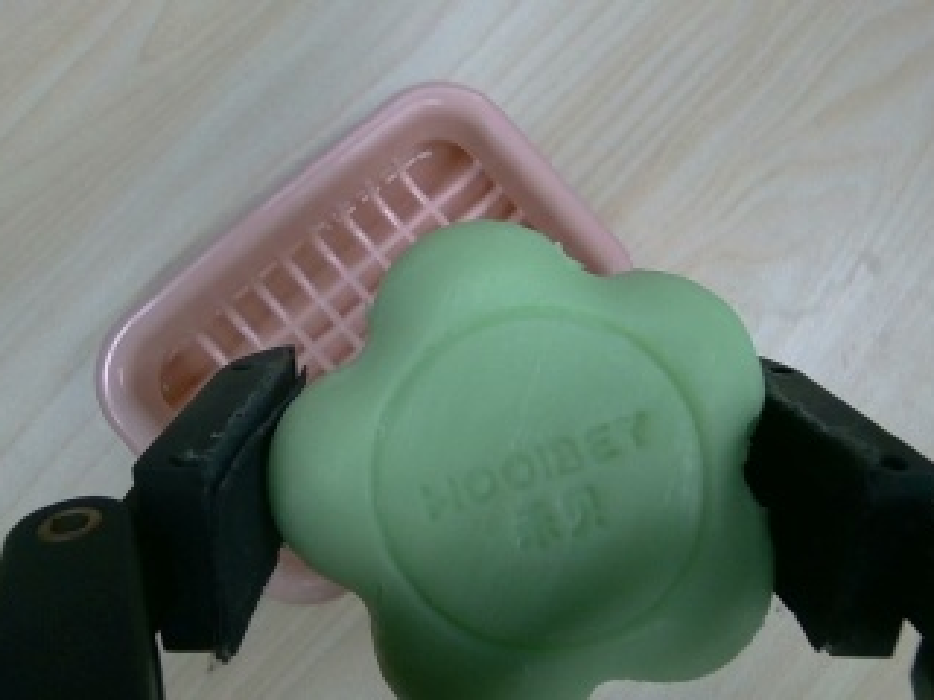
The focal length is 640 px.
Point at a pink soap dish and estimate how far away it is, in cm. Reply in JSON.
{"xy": [436, 167], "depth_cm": 18.4}
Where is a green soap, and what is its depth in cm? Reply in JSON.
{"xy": [509, 488], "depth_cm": 7.3}
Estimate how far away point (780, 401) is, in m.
0.080
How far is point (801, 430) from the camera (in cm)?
7.6
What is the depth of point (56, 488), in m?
0.174
